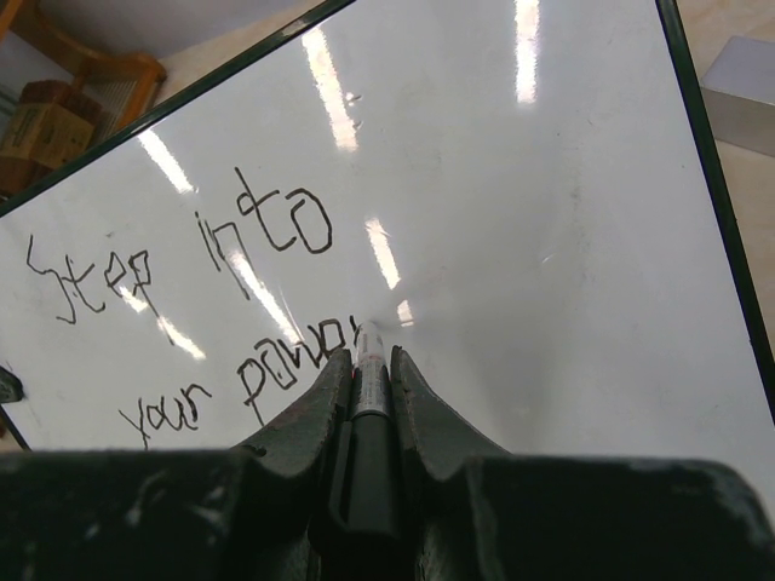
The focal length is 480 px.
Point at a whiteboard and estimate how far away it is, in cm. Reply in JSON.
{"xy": [464, 178], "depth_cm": 19.6}
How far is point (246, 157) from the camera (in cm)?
21.5
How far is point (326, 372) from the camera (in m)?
0.124
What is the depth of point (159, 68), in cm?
60.9
